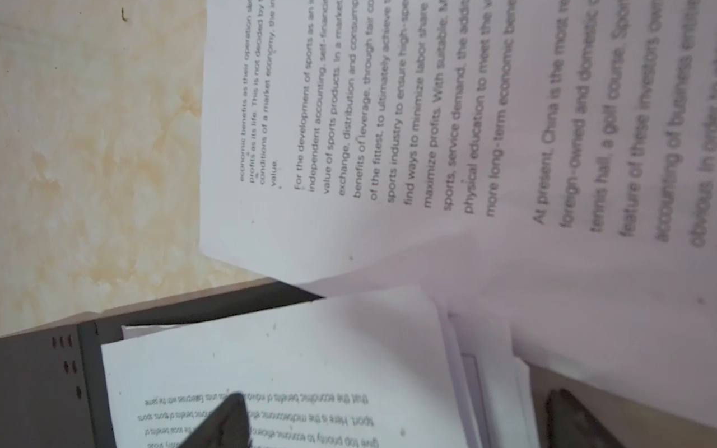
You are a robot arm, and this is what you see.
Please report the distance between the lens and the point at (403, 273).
~4.7 in
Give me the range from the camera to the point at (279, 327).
~5.8 in
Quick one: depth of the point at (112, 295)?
~9.2 in
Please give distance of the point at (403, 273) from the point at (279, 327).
~2.2 in
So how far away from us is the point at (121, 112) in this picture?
~8.5 in
